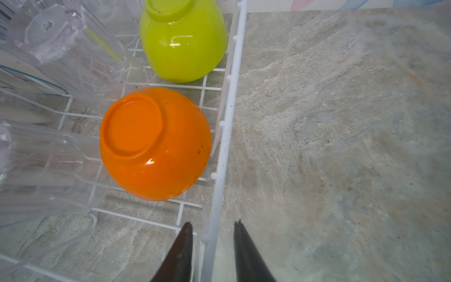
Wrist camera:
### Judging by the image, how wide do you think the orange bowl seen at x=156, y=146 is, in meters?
Approximately 0.099 m.

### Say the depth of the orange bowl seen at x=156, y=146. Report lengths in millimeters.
The depth is 128 mm.

